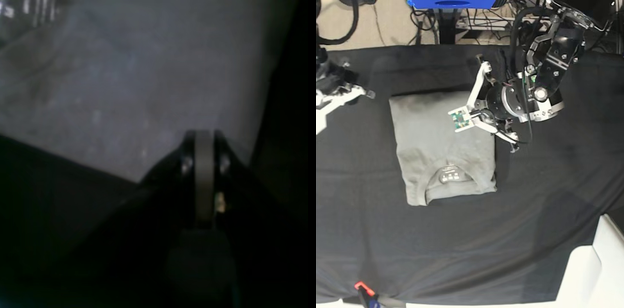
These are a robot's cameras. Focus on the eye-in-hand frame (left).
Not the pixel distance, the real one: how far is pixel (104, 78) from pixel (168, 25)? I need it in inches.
2.3 in

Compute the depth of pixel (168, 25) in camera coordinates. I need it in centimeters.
15.0 cm

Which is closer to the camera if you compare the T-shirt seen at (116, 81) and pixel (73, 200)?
the T-shirt seen at (116, 81)

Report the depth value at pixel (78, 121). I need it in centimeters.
19.2 cm

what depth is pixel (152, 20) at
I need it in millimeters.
153 mm

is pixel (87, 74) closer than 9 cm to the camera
no

